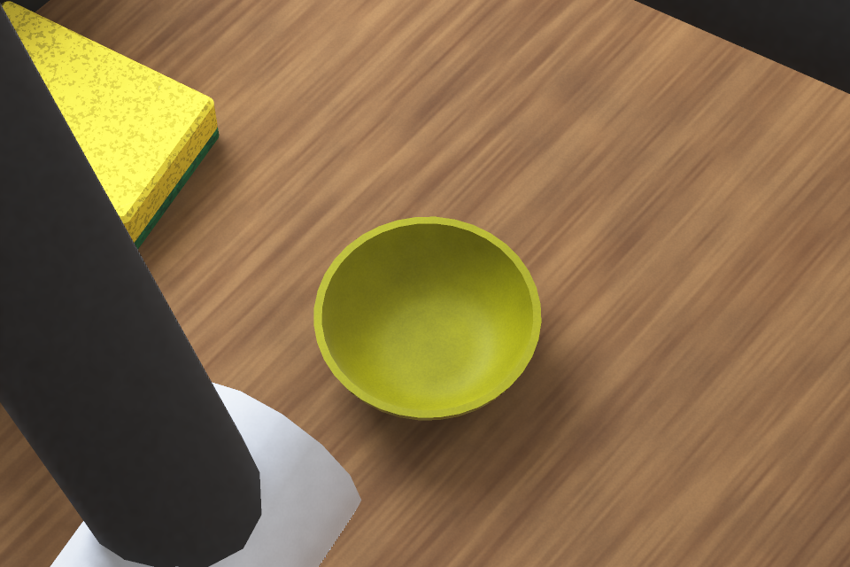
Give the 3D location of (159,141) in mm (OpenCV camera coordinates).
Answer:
(-103, -55, 853)

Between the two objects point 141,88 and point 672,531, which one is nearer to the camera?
point 672,531

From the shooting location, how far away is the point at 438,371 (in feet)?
2.720

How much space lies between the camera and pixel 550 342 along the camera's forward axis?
839 mm

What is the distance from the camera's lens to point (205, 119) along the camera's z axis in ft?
2.830

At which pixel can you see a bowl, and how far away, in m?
(427,318), 0.840 m

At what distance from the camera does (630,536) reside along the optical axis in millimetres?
801

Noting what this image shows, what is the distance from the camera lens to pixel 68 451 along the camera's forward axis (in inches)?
22.44

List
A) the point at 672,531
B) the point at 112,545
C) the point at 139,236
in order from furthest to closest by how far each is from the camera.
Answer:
the point at 139,236 > the point at 672,531 > the point at 112,545

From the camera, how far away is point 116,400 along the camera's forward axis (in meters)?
0.556

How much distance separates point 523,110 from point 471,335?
10.7 centimetres

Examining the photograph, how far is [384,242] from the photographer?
2.743 ft

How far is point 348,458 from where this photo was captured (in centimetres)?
81.7

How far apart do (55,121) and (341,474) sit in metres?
0.180

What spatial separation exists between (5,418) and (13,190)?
34.5cm

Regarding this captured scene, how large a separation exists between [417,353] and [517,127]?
4.39 inches

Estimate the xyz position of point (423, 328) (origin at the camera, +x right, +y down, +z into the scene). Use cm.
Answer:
(-0.1, 1.7, 83.8)

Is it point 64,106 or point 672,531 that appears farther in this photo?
point 64,106
